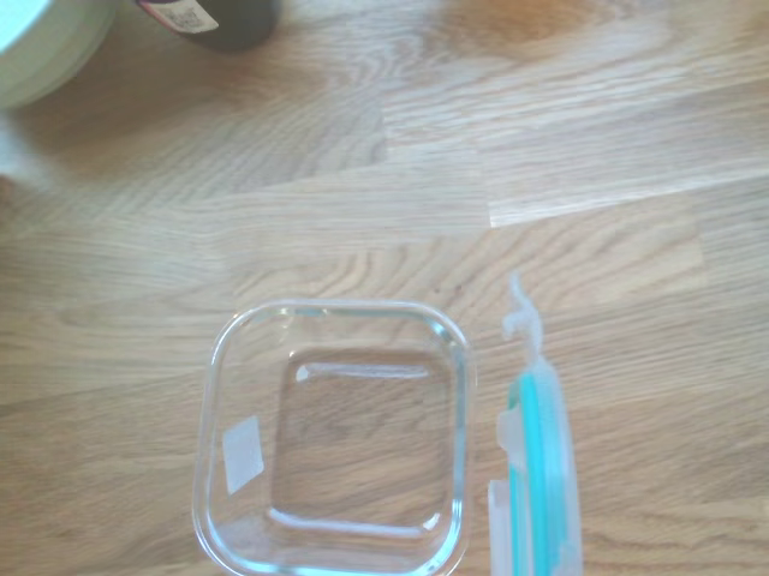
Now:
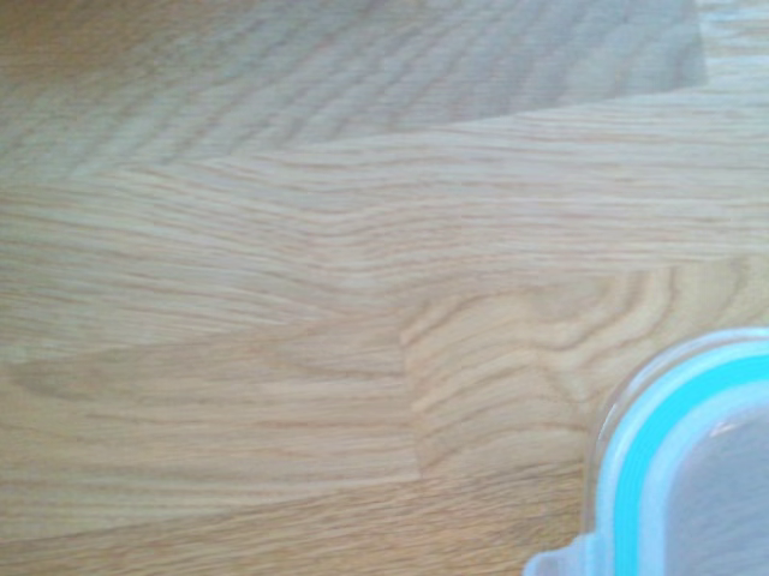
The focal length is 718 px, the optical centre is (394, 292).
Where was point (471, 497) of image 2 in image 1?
[263, 373]
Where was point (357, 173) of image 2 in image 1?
[218, 213]
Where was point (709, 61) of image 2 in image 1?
[389, 149]
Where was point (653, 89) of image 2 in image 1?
[361, 164]
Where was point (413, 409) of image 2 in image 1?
[238, 329]
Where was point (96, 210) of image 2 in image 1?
[100, 237]
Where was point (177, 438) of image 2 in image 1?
[126, 345]
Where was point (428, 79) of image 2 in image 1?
[253, 167]
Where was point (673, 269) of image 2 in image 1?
[369, 253]
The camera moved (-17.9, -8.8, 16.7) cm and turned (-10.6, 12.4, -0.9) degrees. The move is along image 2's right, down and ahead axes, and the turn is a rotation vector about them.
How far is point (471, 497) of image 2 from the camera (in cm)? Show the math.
Match in image 1: (263, 373)
Lens distortion: small
Without the rotation = (263, 373) rotated by (10.6, -12.4, 0.9) degrees = (93, 237)
Parallax in x = 93 - 471 = -378 px
Pixels from centre = 93 - 394 = -301 px
Depth = (focal length * move right - pixels from centre * move ahead) / parallax = (718 * (-17.9) - (-301) * 16.7) / (-378) = (-12852.2 - (-5026.7)) / (-378) = -7825.5 / (-378) = 20.7 cm
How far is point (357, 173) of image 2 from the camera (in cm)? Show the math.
Match in image 1: (218, 213)
Lens distortion: small
Without the rotation = (218, 213) rotated by (10.6, -12.4, 0.9) degrees = (32, 56)
Parallax in x = 32 - 357 = -325 px
Pixels from centre = 32 - 394 = -362 px
Depth = (focal length * move right - pixels from centre * move ahead) / parallax = (718 * (-17.9) - (-362) * 16.7) / (-325) = (-12852.2 - (-6045.4)) / (-325) = -6806.8 / (-325) = 20.9 cm
